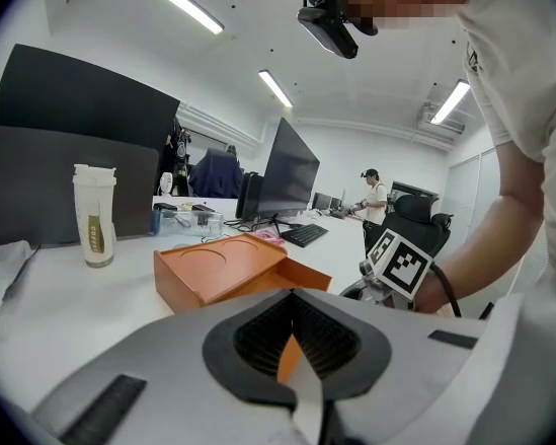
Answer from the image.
Q: From this vantage point, how far off is the box at pixel x=219, y=270? Tell me briefly.
A: About 0.252 m.
Q: What's the z-distance of pixel x=411, y=291 from the camera? Tell me briefly.
A: 0.150 m or so.
Q: Where along the depth axis is pixel x=258, y=121, counting from the camera? Tell me briefly.
A: Somewhere near 4.269 m.
Q: Of pixel x=376, y=254 and pixel x=323, y=102, which is a longer way from the camera? Tell me briefly.
A: Pixel x=323, y=102 is the more distant one.
Q: whether pixel x=364, y=266 is farther from the viewer than pixel x=317, y=116
(Y/N)
A: N
Q: Give me the depth of pixel x=355, y=274. Tell me briefly.
A: That's 0.498 m.
